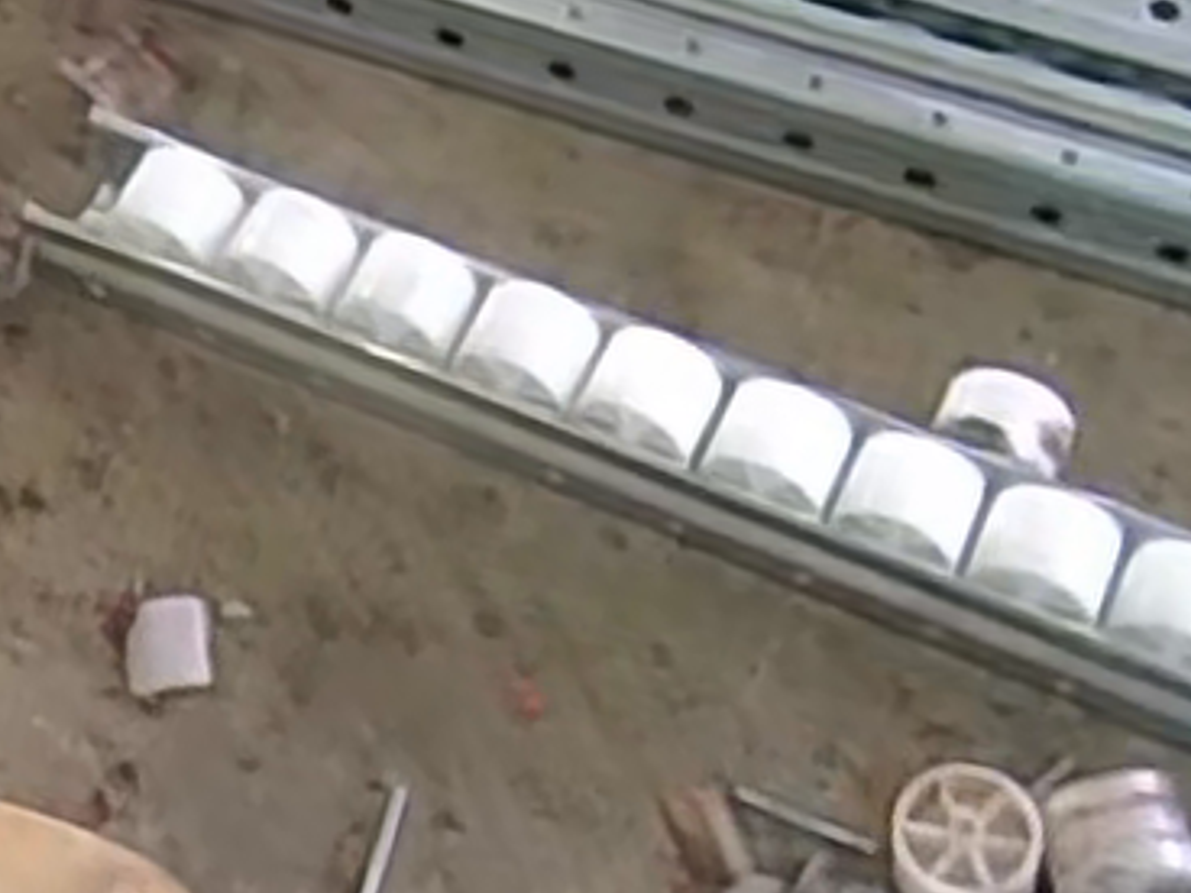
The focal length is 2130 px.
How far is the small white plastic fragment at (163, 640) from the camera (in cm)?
57.0
